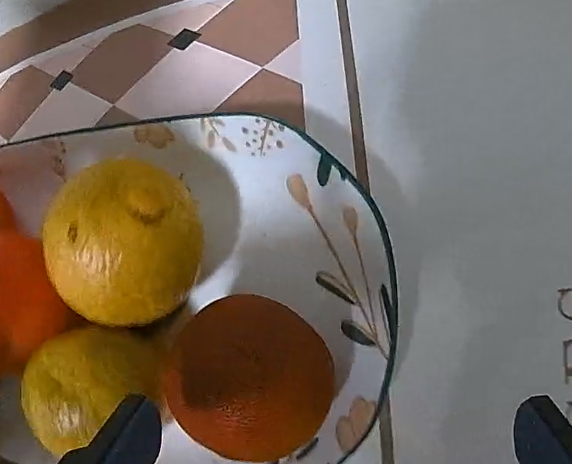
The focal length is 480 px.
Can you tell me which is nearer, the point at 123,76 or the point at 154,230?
the point at 154,230

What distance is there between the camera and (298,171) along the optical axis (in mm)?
183

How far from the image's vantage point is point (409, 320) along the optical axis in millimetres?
181

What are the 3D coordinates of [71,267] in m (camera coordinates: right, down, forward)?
(-0.074, 0.011, 0.153)

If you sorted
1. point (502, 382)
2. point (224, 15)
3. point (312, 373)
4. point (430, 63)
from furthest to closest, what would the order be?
point (224, 15)
point (430, 63)
point (502, 382)
point (312, 373)

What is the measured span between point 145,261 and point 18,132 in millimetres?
175

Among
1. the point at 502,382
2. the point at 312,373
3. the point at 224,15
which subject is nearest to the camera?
the point at 312,373

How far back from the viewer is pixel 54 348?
0.509 ft

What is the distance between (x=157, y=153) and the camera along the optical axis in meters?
0.20

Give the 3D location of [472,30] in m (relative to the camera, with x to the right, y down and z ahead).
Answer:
(0.085, -0.096, 0.199)

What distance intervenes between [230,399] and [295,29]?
0.17 meters

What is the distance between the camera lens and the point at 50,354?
6.01 inches

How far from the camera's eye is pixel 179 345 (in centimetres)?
14.8

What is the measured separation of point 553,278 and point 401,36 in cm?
12.8

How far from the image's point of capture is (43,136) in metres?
0.21

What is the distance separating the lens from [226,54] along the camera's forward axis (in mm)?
229

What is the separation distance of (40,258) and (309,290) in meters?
0.11

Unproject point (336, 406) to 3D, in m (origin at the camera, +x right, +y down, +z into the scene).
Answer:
(0.017, 0.062, 0.163)

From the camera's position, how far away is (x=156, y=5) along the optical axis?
9.83 inches

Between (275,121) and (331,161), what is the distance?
0.093 feet

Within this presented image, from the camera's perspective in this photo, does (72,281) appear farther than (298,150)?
No

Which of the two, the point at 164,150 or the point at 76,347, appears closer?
the point at 76,347

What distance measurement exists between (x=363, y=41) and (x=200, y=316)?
0.14 meters
